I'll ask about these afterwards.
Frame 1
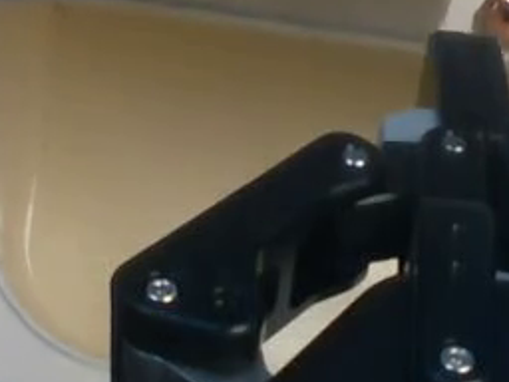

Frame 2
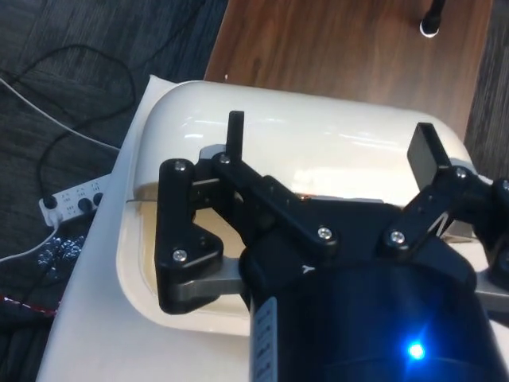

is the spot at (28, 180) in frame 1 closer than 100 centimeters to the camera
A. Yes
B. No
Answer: A.
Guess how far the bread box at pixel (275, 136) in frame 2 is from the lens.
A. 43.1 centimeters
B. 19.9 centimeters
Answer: A.
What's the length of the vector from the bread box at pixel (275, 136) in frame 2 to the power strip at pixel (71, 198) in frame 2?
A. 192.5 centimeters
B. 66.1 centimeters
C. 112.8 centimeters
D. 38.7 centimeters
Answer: C.
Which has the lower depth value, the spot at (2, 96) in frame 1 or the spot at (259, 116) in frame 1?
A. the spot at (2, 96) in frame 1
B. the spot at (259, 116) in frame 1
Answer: A.
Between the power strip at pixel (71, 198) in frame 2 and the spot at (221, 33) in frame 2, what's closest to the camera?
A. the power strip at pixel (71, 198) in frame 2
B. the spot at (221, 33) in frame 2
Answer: B.
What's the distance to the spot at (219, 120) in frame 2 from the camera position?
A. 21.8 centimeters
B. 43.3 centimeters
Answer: B.
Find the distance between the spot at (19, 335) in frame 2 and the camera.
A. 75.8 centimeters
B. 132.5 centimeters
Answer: B.
